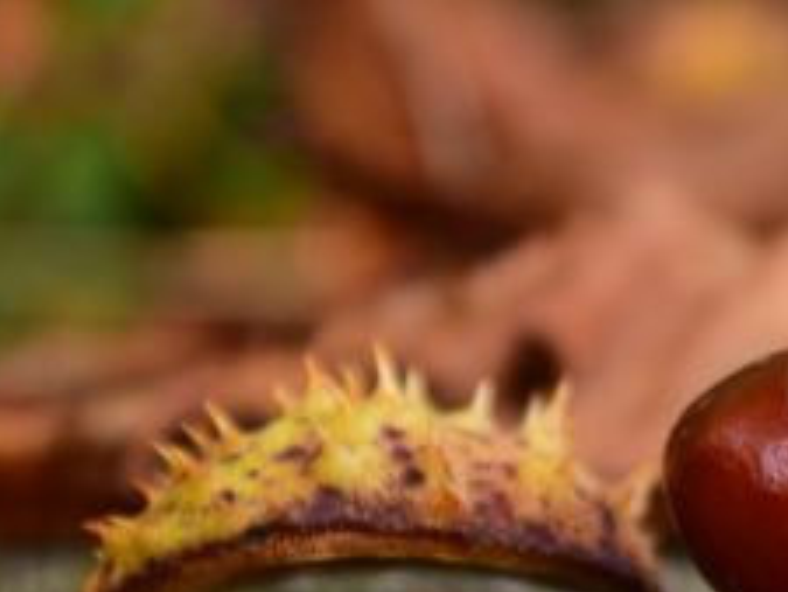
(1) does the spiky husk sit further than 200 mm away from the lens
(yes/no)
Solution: yes
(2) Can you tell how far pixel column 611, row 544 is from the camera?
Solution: 284 mm
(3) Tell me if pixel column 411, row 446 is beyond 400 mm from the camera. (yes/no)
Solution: no
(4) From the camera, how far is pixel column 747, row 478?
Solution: 265 mm
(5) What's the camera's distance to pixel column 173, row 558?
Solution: 274 mm
